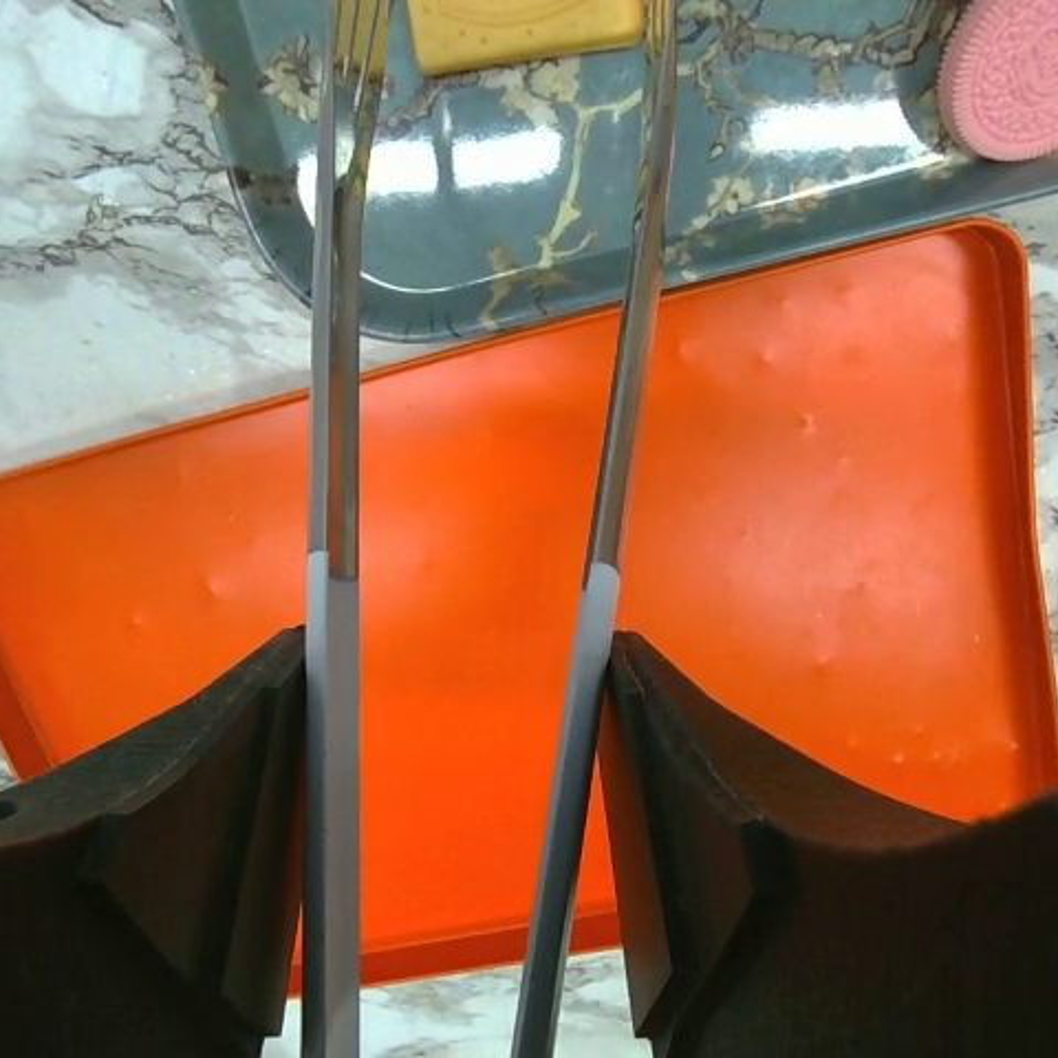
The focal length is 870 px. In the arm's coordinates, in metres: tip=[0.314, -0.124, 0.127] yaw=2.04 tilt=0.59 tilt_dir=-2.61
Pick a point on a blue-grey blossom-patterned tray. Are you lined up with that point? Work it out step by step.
Blue-grey blossom-patterned tray: at (814, 148)
Where the gripper would land: (493, 499)
Gap right in the image ≈ 0.082 m
Gap up in the image ≈ 0.094 m
Image right, in the arm's axes = (cos(yaw), sin(yaw)) = (cos(2.04), sin(2.04)) = (-0.452, 0.892)
Image up, in the arm's axes = (-sin(yaw), cos(yaw)) = (-0.892, -0.452)
Move = gap right · image right + gap up · image up = 0.082 · (-0.452, 0.892) + 0.094 · (-0.892, -0.452) = (-0.121, 0.031) m
New position = tip + move = (0.314, -0.124) + (-0.121, 0.031) = (0.193, -0.093) m
Length of the move = √((-0.121)² + 0.031²) = 0.125 m
Lined up (within 0.02 m)? 0.125 ≥ 0.02, so no
